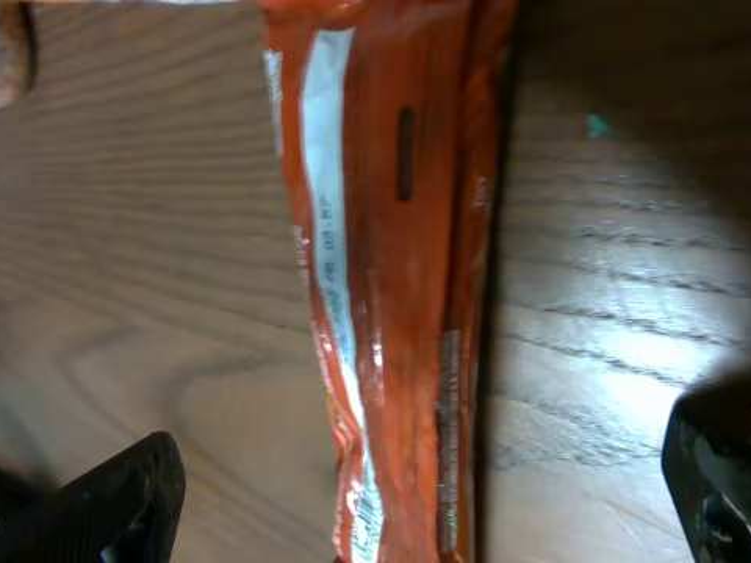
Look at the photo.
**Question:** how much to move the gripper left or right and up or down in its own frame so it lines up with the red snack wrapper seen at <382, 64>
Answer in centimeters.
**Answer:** 0.5 centimeters left, 6.9 centimeters up

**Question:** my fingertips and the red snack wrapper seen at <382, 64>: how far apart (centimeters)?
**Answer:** 7.0 centimeters

